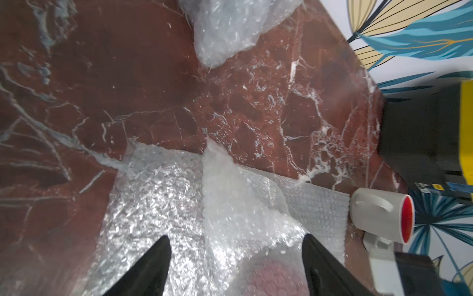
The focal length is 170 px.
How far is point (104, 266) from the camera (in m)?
0.137
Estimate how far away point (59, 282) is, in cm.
12.3
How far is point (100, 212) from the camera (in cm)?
13.6
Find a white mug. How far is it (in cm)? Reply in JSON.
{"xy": [381, 211], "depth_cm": 30.3}
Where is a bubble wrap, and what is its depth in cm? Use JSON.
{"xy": [155, 207], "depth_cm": 15.8}
